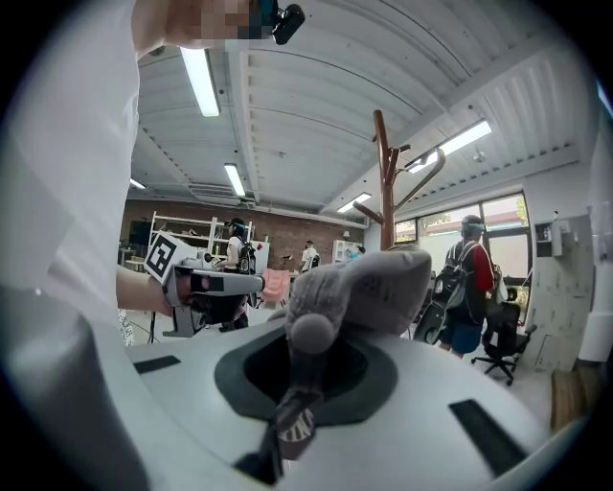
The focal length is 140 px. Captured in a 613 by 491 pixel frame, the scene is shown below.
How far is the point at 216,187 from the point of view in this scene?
325.8cm

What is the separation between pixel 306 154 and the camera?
2.21 metres

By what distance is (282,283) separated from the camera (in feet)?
11.12

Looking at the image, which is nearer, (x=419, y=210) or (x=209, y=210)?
(x=419, y=210)

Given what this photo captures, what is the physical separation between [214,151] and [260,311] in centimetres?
324.4

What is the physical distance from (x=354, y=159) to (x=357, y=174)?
31.7cm

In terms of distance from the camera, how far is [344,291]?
0.08 meters

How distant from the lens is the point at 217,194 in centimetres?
347.2

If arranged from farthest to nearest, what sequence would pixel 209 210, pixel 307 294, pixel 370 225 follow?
pixel 370 225, pixel 209 210, pixel 307 294

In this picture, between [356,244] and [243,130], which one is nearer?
[243,130]

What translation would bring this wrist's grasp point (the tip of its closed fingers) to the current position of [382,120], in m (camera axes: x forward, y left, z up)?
(0.264, -0.256, 0.483)

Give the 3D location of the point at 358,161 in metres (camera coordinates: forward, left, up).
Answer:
(2.198, -0.832, 1.443)

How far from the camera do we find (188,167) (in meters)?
2.45

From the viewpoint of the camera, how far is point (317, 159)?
230.8 centimetres

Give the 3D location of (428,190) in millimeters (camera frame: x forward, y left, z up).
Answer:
(2566, -2635, 1239)

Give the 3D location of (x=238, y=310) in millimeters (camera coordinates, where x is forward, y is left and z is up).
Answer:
(219, 122, -109)

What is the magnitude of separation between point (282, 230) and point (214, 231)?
196.3 centimetres

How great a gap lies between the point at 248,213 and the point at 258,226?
52.5cm

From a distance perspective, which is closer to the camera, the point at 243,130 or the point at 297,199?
the point at 243,130

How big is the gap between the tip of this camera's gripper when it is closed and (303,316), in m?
0.03

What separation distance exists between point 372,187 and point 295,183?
5.812ft

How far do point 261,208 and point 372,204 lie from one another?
3220mm

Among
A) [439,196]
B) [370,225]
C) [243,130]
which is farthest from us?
[370,225]

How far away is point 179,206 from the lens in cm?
366.6

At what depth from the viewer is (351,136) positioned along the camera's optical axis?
1686 millimetres

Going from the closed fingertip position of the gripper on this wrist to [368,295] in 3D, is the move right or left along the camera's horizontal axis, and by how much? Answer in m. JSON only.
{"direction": "right", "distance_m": 0.041}

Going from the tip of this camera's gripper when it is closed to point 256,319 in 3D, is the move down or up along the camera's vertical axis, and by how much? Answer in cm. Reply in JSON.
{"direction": "down", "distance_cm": 128.8}
